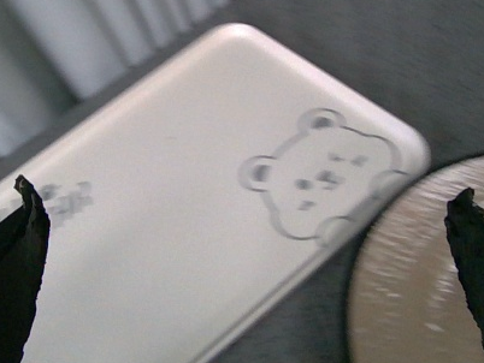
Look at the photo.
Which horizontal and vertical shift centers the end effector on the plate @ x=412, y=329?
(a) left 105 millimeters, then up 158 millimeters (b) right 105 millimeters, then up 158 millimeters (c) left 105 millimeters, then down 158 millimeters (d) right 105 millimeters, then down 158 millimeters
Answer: (d) right 105 millimeters, then down 158 millimeters
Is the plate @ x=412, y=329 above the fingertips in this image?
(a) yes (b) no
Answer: (b) no
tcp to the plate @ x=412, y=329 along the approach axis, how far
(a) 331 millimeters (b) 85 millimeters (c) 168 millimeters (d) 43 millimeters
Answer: (b) 85 millimeters
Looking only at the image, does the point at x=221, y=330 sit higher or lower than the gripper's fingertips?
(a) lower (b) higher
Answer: (a) lower
